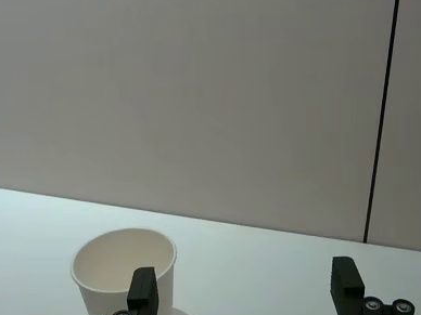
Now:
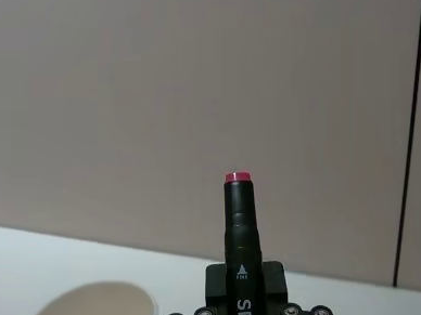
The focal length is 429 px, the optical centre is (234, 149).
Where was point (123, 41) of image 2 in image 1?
[160, 68]
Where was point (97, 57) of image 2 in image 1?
[137, 80]
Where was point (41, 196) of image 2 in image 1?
[75, 196]
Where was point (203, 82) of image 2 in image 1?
[226, 105]
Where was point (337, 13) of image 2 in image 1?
[340, 55]
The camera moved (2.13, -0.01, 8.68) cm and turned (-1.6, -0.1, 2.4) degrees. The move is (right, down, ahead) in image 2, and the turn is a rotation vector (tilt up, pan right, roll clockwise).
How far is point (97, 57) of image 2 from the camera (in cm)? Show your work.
Same point in image 1: (137, 80)
Lens distortion: small
Without the rotation = (137, 80) rotated by (1.6, 0.1, -2.4) degrees = (134, 72)
Shift in x = 134 - 97 = 37 px
Pixels from centre = 134 - 234 = -100 px
Depth = (focal length · move right - pixels from centre · move ahead) / shift = (429 · 2.13 - (-100) · 8.68) / 37 = (913.77 - (-868)) / 37 = 1781.77 / 37 = 48.2 cm
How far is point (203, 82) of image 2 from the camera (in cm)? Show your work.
Same point in image 1: (226, 105)
Lens distortion: small
Without the rotation = (226, 105) rotated by (1.6, 0.1, -2.4) degrees = (225, 93)
Shift in x = 225 - 203 = 22 px
Pixels from centre = 225 - 234 = -9 px
Depth = (focal length · move right - pixels from centre · move ahead) / shift = (429 · 2.13 - (-9) · 8.68) / 22 = (913.77 - (-78.12)) / 22 = 991.89 / 22 = 45.1 cm
